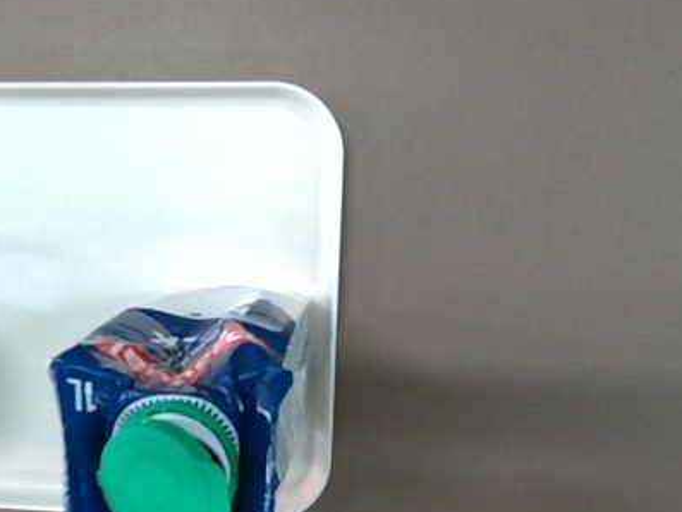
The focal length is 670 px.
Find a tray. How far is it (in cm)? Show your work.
Location: (60, 203)
Edge pixels: (42, 85), (42, 509)
Size in the image = 509 - 85 = 424 px
Actual size ≈ 22.4 cm
Depth = focal length × actual size / size in the image = 670 × 22.4 / 424 = 35.4 cm
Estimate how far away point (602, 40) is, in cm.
30.6
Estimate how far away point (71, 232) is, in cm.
34.2
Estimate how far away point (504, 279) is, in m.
0.327
